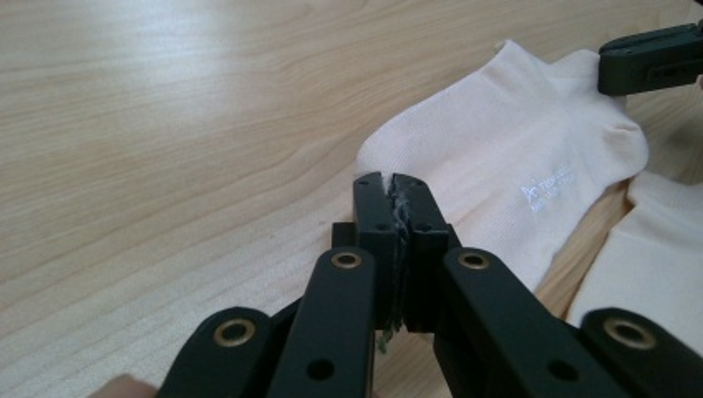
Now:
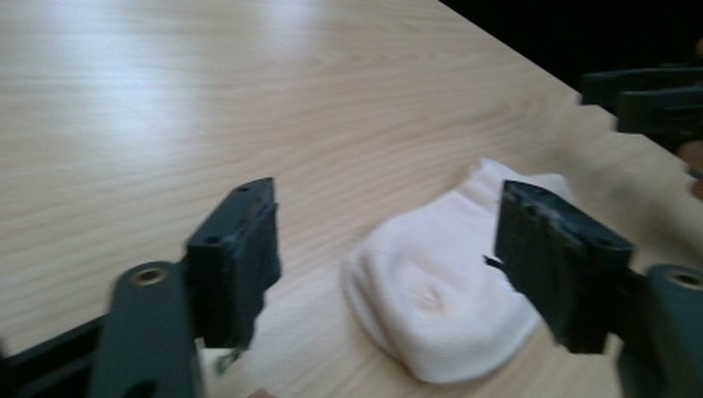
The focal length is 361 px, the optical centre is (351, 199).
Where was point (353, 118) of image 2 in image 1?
[416, 82]
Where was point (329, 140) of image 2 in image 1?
[387, 119]
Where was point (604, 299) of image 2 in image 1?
on the gripper
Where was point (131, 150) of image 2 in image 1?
[146, 163]
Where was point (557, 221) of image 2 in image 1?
on the gripper
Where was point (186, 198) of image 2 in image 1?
[217, 228]
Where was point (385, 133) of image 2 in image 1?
hidden
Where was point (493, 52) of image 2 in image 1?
out of view
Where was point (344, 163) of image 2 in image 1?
hidden
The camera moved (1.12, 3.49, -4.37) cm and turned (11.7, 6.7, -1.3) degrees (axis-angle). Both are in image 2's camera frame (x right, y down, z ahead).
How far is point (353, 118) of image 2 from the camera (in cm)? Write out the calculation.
In image 1: (416, 82)
Lens distortion: small
With the camera's turn undone = (416, 82) rotated by (-11.7, -6.7, 1.3) degrees = (373, 161)
Disparity in y = 161 - 118 = 43 px
Pixels from centre = 161 - 199 = -38 px
Depth = (focal length * move down - pixels from centre * move ahead) / disparity = (361 * 3.49 - (-38) * (-4.37)) / 43 = (1259.89 - 166.06) / 43 = 1093.83 / 43 = 25.4 cm
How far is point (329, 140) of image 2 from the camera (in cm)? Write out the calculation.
In image 1: (387, 119)
Lens distortion: small
With the camera's turn undone = (387, 119) rotated by (-11.7, -6.7, 1.3) degrees = (345, 195)
Disparity in y = 195 - 140 = 55 px
Pixels from centre = 195 - 199 = -4 px
Depth = (focal length * move down - pixels from centre * move ahead) / disparity = (361 * 3.49 - (-4) * (-4.37)) / 55 = (1259.89 - 17.48) / 55 = 1242.41 / 55 = 22.6 cm
